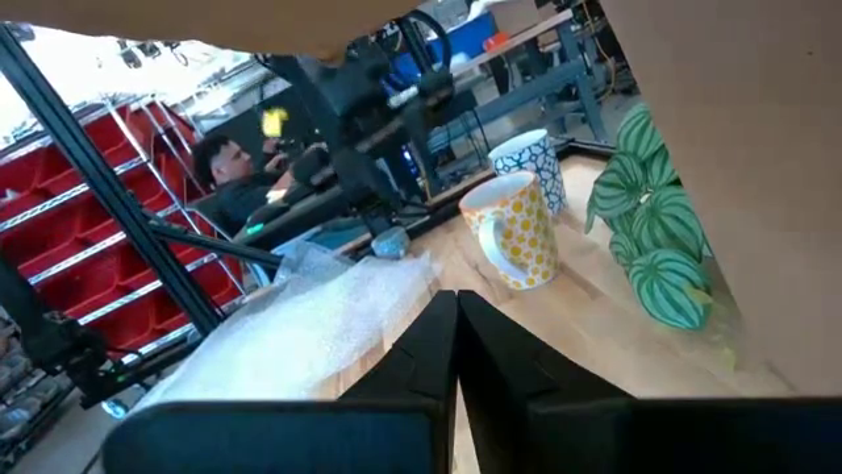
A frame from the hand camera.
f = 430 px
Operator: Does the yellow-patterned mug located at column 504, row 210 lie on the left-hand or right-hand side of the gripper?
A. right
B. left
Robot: A
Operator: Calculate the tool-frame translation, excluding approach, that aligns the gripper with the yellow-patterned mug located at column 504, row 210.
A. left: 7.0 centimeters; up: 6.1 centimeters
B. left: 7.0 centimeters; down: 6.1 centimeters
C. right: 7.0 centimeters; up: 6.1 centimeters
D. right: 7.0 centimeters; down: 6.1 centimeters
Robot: D
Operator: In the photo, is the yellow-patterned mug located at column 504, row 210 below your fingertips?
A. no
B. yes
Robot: A
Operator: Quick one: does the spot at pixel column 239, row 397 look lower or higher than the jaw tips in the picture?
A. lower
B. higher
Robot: A
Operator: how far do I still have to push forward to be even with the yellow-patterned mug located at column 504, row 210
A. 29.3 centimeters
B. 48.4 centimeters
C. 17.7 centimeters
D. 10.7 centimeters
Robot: A
